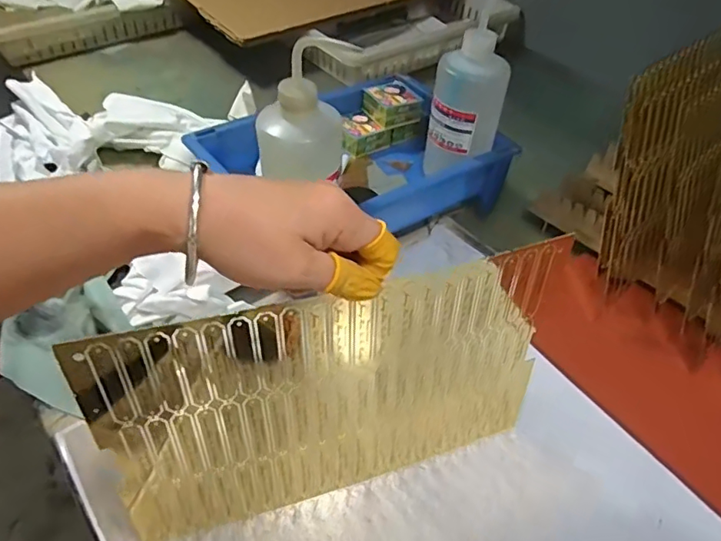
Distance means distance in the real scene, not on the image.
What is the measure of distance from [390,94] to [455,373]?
416mm

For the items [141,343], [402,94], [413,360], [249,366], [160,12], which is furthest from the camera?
[160,12]

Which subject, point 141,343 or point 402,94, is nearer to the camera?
point 141,343

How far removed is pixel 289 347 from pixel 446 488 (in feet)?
0.646

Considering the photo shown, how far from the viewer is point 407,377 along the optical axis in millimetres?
351

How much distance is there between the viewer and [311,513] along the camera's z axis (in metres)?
0.394

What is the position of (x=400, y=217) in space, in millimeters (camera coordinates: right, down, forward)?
(41, -55, 561)

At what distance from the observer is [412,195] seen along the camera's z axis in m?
0.553

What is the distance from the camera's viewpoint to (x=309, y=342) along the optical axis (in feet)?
0.985

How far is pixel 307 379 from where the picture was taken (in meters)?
0.317

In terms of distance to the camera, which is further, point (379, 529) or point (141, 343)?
point (379, 529)

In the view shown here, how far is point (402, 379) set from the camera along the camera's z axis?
349 mm

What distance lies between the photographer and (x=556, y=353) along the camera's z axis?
0.571 metres

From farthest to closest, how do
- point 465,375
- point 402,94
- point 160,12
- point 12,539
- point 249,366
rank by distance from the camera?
point 12,539 > point 160,12 > point 402,94 > point 465,375 > point 249,366

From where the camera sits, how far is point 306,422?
343mm

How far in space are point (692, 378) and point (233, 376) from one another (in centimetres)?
43.0

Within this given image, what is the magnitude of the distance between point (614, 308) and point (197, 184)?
0.457 metres

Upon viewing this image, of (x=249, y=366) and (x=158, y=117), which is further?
(x=158, y=117)

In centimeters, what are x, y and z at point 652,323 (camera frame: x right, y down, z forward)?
(28.6, 5.1, 52.9)

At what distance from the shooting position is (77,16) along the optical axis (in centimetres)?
87.9

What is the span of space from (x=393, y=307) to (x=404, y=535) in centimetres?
18.4

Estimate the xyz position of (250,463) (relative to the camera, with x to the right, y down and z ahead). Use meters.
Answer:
(-0.072, 0.125, 0.351)

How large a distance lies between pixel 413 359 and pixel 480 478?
0.464 feet
